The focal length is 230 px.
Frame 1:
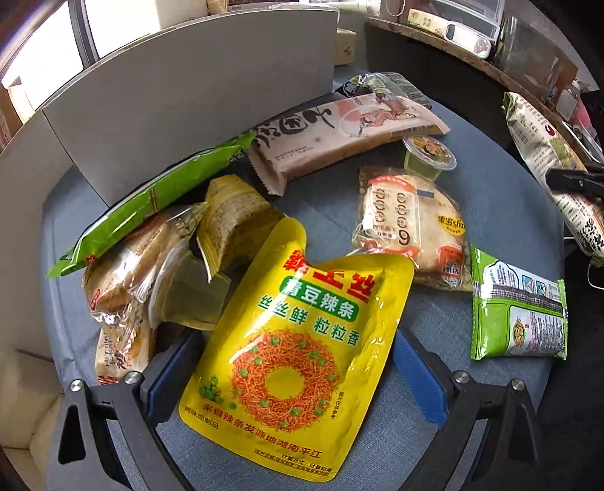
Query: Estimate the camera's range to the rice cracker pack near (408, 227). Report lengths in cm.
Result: About 13cm.
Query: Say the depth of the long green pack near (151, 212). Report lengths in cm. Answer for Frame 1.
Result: Its depth is about 11cm.
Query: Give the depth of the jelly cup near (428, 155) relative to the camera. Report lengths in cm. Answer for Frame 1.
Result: Maybe 15cm.
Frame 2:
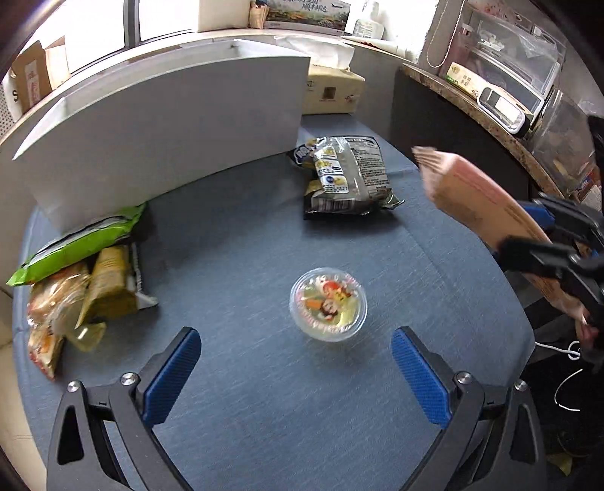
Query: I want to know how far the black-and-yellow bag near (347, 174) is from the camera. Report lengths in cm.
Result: I'd estimate 20cm.
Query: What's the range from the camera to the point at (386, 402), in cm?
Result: I'd say 13cm.
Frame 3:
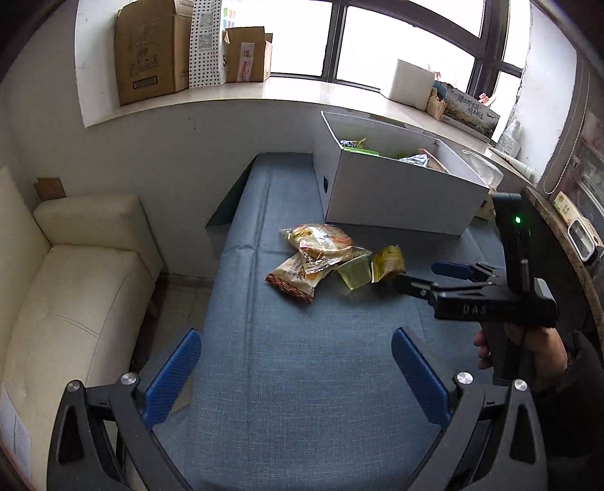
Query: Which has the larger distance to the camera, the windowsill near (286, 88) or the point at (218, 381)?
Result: The farther one is the windowsill near (286, 88).
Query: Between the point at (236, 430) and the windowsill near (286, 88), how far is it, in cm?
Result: It's about 71cm.
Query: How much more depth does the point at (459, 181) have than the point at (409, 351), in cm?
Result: About 19cm further away.
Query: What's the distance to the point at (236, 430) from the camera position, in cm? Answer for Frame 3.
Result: The point at (236, 430) sits about 16cm away.
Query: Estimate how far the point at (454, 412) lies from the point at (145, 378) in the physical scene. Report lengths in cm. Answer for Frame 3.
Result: About 11cm, straight-line.
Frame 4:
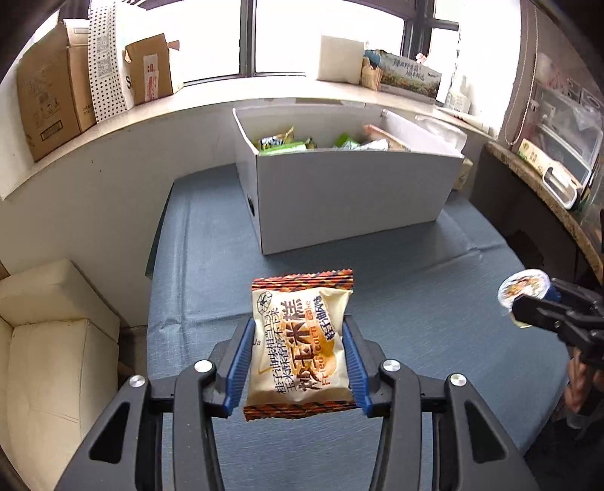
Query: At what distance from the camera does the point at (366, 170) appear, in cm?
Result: The point at (366, 170) sits about 21cm away.
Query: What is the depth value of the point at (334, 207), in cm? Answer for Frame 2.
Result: The point at (334, 207) sits about 19cm away.
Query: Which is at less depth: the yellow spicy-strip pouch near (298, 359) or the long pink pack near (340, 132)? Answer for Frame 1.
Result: Looks like the yellow spicy-strip pouch.
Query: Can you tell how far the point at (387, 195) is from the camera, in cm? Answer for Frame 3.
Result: The point at (387, 195) sits about 31cm away.
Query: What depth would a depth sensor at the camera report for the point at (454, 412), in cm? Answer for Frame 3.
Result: About 5cm from the camera.
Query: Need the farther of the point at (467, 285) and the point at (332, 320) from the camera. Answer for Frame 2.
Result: Probably the point at (467, 285).
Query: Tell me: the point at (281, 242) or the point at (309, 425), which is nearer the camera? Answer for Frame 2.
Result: Pretty sure it's the point at (309, 425).
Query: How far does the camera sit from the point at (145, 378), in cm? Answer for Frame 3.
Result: Estimated at 6cm.
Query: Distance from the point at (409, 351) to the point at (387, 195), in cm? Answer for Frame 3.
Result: 27cm
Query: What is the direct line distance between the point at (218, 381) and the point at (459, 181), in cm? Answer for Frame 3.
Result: Close to 41cm.
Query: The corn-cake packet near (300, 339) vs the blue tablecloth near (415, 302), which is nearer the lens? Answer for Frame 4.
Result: That's the corn-cake packet.
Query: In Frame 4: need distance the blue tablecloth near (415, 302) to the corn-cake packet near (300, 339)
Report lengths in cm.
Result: Around 18cm, point to point.
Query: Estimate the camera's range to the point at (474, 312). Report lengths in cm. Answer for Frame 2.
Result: I'd say 18cm.
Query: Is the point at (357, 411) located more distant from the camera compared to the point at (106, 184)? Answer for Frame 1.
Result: No
